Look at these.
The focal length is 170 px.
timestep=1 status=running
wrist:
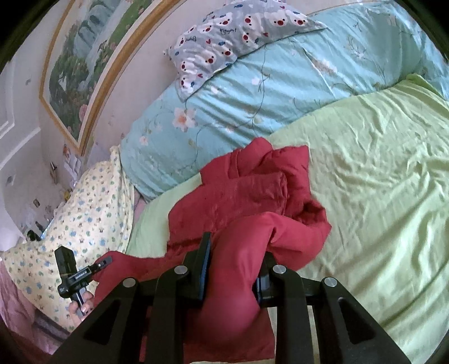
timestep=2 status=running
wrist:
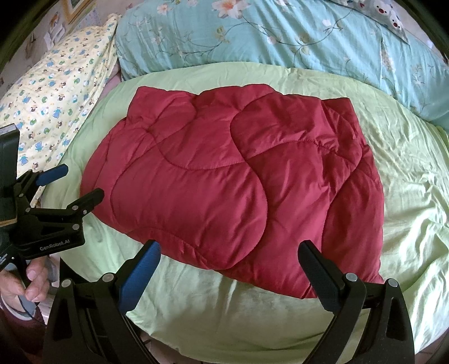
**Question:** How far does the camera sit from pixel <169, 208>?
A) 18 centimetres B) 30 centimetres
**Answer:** A

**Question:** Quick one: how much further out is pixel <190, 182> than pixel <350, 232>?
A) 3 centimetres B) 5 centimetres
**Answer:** B

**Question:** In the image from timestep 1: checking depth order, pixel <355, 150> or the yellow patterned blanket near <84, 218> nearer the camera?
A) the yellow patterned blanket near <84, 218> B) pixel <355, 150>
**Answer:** B

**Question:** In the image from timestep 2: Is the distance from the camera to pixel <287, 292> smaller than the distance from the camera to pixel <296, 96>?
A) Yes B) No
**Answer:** A

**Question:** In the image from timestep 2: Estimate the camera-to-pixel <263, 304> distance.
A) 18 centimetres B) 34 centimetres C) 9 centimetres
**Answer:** A

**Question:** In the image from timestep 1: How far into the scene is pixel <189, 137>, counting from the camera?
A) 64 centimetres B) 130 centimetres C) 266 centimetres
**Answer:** A

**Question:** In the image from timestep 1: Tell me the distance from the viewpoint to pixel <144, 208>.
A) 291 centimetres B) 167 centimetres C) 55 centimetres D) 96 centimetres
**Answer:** D

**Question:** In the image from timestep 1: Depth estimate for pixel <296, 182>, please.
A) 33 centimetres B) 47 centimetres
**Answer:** A

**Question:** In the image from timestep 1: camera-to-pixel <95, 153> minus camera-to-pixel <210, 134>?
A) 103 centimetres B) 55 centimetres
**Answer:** B

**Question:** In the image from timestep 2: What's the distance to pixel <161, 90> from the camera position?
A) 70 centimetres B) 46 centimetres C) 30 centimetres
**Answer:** C

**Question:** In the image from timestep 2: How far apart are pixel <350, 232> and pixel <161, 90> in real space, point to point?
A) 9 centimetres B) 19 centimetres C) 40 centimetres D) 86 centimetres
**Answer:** C

